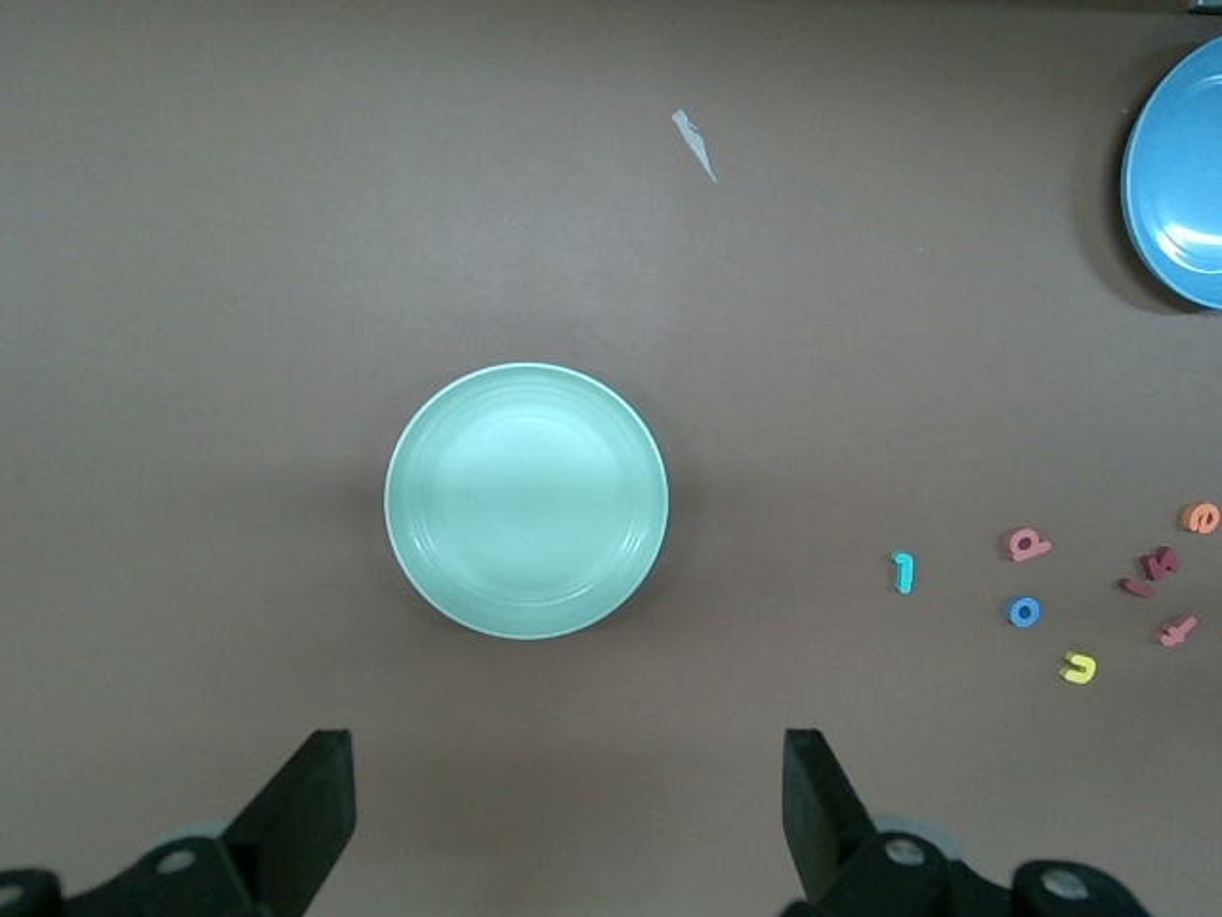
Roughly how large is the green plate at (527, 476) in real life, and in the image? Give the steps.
Real size ≈ 19.7 cm
Edge pixels: (384, 501), (667, 501)
Size in pixels = 667 − 384 = 283 px
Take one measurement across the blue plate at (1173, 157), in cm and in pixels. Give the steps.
Real size ≈ 15.2 cm
Edge pixels: (1172, 69), (1172, 289)
Size in pixels = 289 − 69 = 220 px
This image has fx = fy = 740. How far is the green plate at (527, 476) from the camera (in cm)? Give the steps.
Distance from the camera = focal length × real size / size in pixels = 740 × 19.7 / 283 = 51.5 cm
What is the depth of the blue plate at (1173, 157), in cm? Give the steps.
Distance from the camera = focal length × real size / size in pixels = 740 × 15.2 / 220 = 51.1 cm
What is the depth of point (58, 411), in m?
0.501
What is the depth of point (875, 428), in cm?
56.1
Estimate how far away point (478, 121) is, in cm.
49.9
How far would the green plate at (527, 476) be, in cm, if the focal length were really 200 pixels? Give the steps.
Distance from the camera = focal length × real size / size in pixels = 200 × 19.7 / 283 = 13.9 cm
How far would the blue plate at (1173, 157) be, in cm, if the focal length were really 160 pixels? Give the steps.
Distance from the camera = focal length × real size / size in pixels = 160 × 15.2 / 220 = 11.1 cm
